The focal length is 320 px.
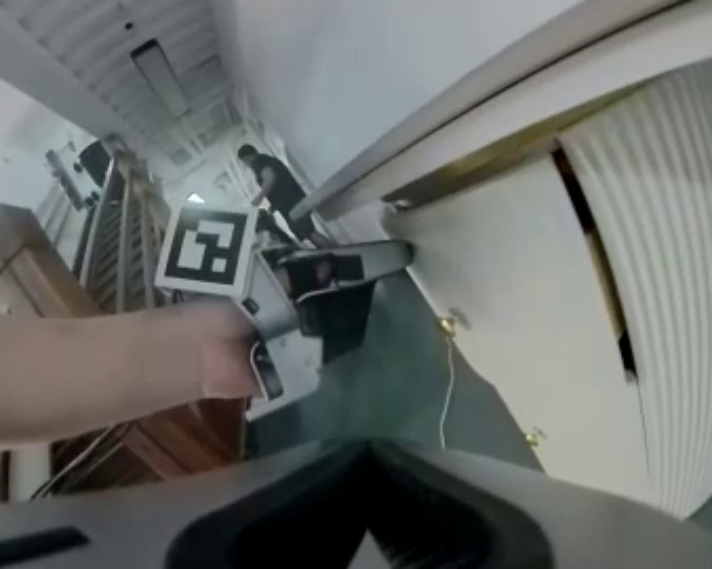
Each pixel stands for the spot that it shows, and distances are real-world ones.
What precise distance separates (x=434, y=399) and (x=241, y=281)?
1011 millimetres

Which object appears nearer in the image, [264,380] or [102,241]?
[264,380]

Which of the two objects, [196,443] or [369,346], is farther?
[369,346]

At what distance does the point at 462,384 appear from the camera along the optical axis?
1.033m

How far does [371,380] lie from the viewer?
141.4 centimetres

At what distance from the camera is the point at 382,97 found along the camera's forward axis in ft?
3.661

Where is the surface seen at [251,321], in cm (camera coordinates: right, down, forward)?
(-7.1, 2.5, 21.0)

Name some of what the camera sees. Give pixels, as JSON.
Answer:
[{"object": "fluted white panel", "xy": [694, 296]}]

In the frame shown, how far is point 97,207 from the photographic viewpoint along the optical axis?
1.418m

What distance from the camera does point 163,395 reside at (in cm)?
18.6

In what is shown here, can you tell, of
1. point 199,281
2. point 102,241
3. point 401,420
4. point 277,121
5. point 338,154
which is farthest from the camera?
point 277,121

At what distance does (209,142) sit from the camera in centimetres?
406.5

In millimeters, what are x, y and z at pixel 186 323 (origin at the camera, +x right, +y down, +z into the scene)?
(-115, 26, 200)

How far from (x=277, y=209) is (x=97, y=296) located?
98.63 inches

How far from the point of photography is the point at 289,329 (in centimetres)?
21.7

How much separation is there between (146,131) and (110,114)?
3.045ft

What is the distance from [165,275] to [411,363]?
1232mm

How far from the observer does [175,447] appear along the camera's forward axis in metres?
0.840
